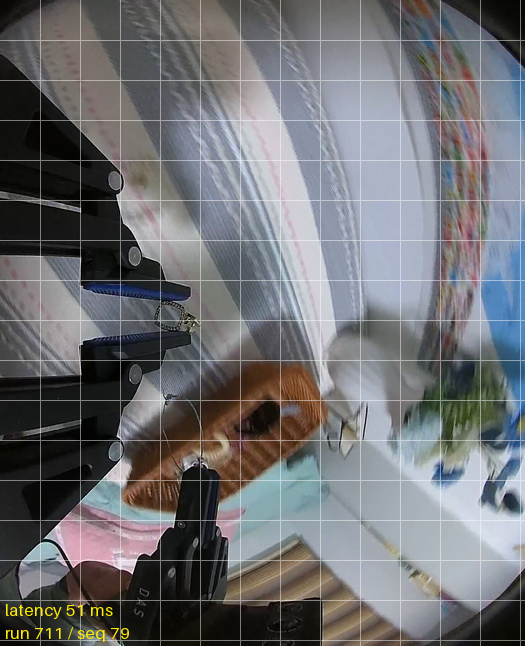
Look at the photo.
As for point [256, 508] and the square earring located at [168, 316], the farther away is point [256, 508].
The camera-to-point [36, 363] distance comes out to 17.4 centimetres.
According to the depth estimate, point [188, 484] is 12.9 centimetres from the camera.
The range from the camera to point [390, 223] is 24.5 centimetres.
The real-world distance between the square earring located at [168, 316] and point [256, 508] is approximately 92.8 centimetres.
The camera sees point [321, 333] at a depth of 36.1 centimetres.
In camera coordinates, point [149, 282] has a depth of 8.7 centimetres.
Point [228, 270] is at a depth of 24.4 centimetres.
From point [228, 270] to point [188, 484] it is 19.2 centimetres.
